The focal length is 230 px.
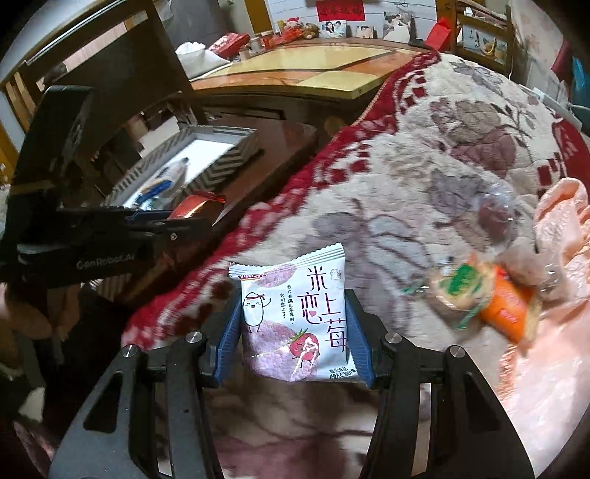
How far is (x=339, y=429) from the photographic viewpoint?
0.131 m

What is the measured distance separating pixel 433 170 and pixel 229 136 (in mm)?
334

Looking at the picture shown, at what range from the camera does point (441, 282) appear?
0.513ft

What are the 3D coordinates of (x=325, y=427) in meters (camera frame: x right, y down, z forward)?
(0.026, 0.148, 0.134)

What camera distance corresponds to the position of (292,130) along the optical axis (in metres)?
0.360

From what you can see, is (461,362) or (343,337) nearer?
(461,362)

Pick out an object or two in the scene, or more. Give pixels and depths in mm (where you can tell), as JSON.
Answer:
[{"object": "orange-and-green packet", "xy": [483, 294], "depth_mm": 128}, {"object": "clear-wrapped dark sweet", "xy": [492, 213]}, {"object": "strawberry cartoon", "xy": [304, 348], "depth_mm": 95}]

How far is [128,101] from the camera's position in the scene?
1.192 feet

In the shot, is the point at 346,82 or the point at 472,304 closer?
the point at 472,304

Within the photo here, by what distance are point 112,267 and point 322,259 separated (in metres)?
0.109

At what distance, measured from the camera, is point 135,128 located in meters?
1.804

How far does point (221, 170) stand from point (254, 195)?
0.214 ft

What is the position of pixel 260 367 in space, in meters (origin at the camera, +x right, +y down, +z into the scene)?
(-0.015, 0.059, 0.095)

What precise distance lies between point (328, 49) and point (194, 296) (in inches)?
48.21

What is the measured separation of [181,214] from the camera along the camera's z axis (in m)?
0.168

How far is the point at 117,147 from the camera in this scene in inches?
40.66

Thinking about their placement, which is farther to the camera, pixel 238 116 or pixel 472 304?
pixel 238 116

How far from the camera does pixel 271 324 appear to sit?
0.102 metres
